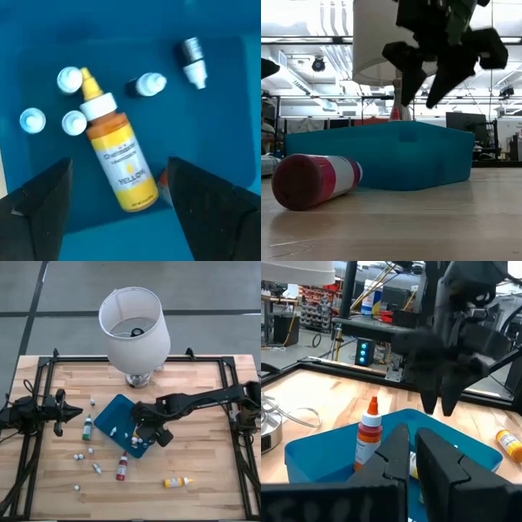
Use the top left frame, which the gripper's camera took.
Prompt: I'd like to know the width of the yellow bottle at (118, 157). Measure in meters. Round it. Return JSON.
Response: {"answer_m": 0.03}

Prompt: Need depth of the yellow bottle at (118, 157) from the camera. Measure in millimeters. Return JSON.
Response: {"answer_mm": 185}

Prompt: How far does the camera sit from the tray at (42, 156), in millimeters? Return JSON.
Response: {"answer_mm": 204}

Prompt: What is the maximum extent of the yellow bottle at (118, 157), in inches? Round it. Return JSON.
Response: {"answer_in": 5}

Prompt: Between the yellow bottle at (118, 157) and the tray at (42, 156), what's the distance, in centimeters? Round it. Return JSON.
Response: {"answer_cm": 7}

